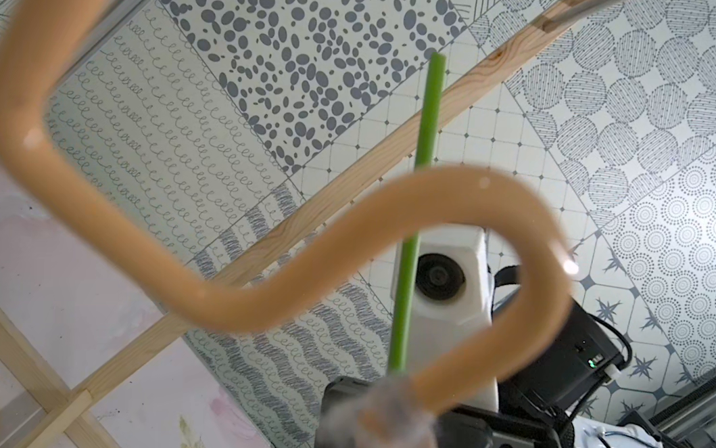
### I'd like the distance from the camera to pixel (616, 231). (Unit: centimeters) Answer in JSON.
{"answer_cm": 72.2}

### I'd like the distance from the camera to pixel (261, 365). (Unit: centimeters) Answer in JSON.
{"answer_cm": 77.6}

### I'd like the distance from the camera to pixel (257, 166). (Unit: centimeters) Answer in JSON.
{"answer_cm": 71.2}

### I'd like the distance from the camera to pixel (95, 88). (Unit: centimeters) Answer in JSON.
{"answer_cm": 69.3}

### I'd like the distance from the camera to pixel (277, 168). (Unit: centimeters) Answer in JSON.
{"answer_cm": 71.2}

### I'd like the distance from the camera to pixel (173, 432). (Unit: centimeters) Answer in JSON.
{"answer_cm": 55.4}

